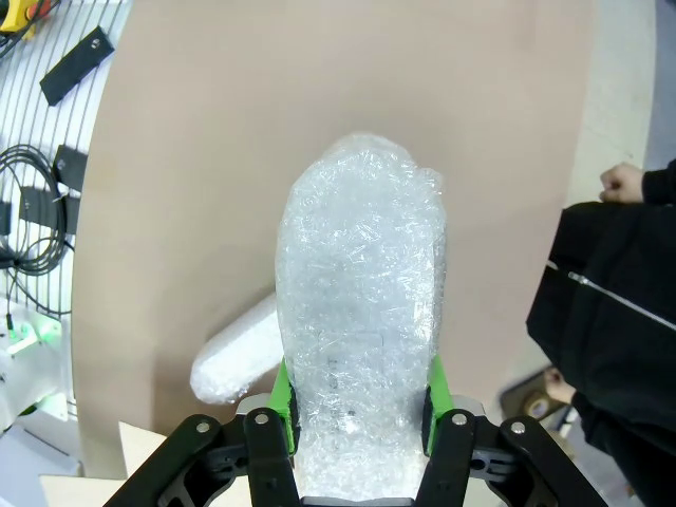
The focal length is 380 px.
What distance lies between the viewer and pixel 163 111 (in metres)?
0.39

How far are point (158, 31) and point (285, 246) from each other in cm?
41.5

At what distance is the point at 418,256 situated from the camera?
113 millimetres

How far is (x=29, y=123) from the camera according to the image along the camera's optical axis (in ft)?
1.62

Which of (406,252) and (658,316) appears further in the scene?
(658,316)

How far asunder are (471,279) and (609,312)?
8.39 inches

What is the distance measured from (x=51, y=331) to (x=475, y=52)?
818 mm

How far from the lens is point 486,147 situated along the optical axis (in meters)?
0.42

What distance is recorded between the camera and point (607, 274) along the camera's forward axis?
1.461 ft

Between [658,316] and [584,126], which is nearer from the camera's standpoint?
[658,316]

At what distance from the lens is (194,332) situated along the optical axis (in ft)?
1.46

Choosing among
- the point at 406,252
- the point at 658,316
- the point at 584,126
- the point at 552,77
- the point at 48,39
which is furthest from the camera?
the point at 584,126

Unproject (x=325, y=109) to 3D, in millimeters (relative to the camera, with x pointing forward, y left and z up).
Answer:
(398, 13, 167)

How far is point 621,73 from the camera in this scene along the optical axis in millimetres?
1223

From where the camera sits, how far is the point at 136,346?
17.48 inches

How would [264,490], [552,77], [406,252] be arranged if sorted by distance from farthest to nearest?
[552,77] > [406,252] > [264,490]

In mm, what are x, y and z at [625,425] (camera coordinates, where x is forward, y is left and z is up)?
(414, -426, -242)

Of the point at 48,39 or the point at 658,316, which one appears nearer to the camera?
the point at 658,316

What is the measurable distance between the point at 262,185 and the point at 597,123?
1535mm

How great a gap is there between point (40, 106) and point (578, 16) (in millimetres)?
872

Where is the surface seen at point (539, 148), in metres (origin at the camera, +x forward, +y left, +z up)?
(0.419, -0.251, 0.141)

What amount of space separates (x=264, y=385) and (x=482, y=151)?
392mm

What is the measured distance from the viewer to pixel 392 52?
38.6cm
